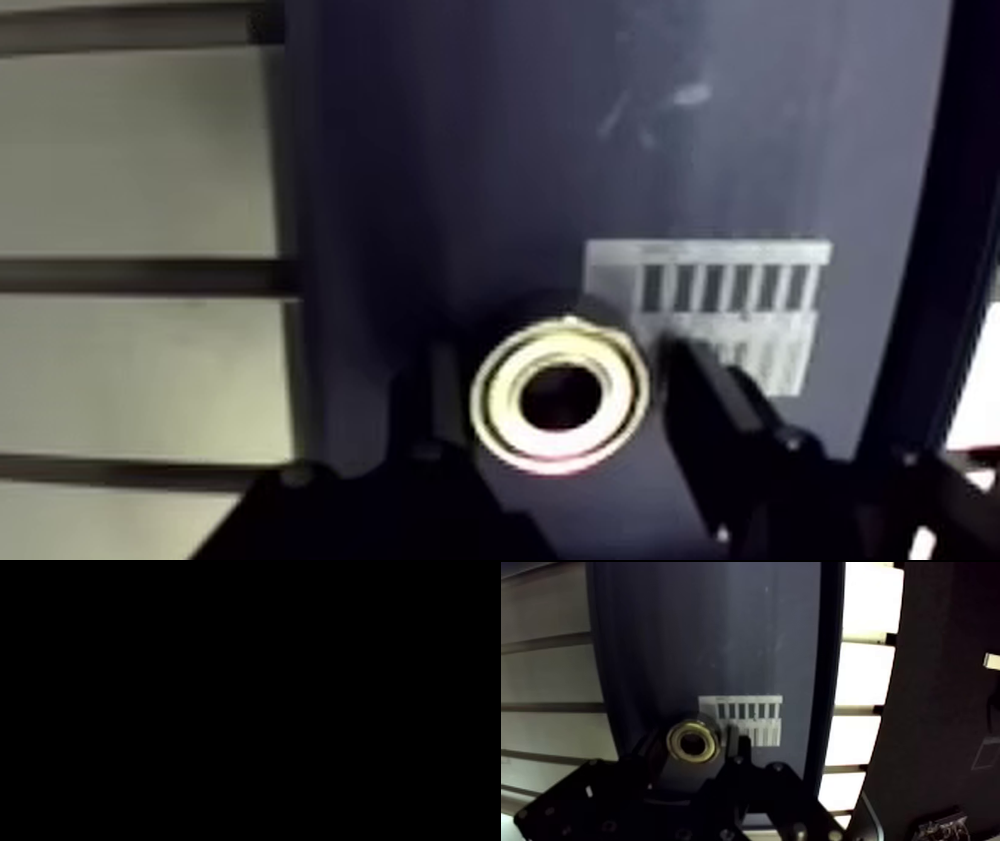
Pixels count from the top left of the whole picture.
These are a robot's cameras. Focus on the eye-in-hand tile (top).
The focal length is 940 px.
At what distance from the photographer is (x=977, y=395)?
0.683 ft

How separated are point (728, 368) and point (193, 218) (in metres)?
0.103

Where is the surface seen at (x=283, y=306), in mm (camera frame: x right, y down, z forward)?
(-42, 5, 180)

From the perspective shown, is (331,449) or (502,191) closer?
(502,191)

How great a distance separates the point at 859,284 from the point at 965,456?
0.074m

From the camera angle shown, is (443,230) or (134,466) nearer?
(443,230)

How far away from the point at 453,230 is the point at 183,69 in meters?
0.057

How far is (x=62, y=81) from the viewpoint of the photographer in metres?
0.154

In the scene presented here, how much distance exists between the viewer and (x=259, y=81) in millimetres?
159

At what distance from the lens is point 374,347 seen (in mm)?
177

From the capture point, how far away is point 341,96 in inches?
6.12

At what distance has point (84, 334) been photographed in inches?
7.00

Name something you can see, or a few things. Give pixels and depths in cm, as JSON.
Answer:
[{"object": "tray", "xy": [597, 34], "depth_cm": 15.5}]

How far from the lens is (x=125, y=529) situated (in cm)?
20.2

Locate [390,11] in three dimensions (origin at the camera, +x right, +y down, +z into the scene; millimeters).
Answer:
(-18, -45, 150)

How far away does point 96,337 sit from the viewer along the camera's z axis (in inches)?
7.01
